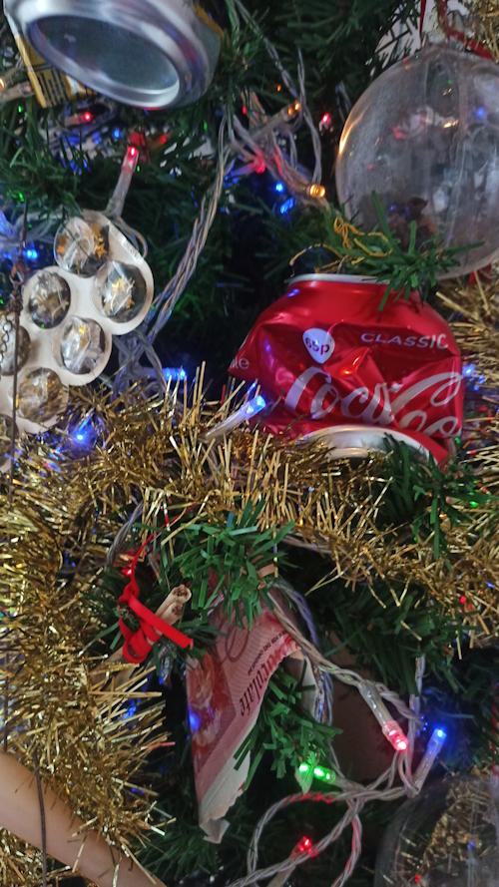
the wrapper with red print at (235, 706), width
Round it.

About 5 centimeters.

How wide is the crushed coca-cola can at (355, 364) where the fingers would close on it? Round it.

About 8 centimeters.

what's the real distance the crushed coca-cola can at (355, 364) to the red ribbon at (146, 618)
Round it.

About 12 centimeters.

